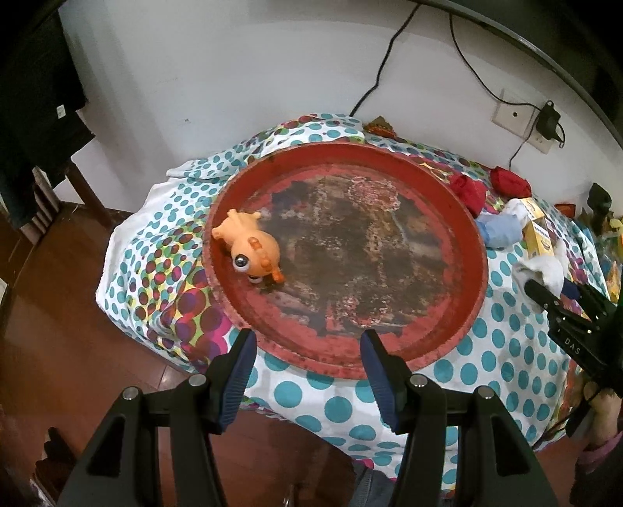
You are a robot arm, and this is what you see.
Which of these two is further from the camera: the surface at <246, 139>, the surface at <228, 221>?

surface at <246, 139>

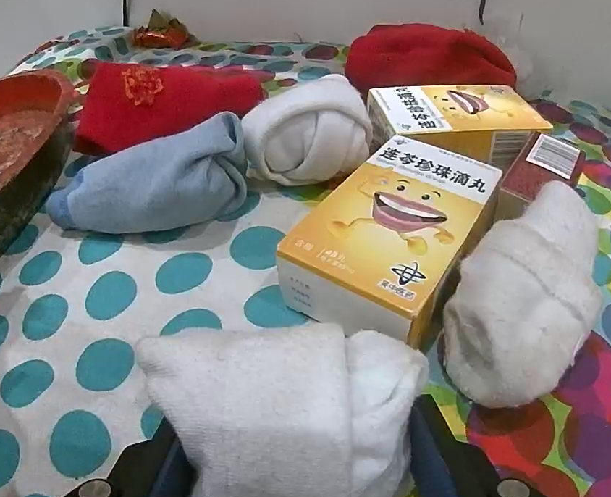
Which of these two is further from the camera: the surface at <506, 93>, the surface at <460, 162>?

surface at <506, 93>

